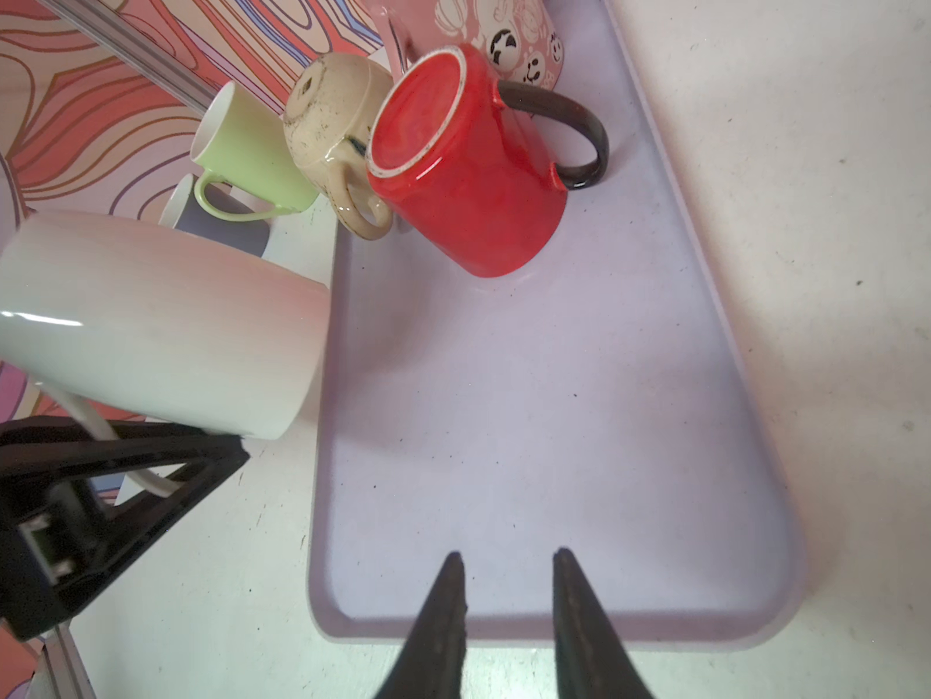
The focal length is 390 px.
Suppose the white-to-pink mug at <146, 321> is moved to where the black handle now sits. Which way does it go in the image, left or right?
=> Right.
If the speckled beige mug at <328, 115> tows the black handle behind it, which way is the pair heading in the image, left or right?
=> Left.
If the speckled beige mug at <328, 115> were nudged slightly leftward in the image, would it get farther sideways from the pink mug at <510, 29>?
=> Yes.
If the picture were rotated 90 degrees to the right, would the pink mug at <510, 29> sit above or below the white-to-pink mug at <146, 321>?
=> Below.
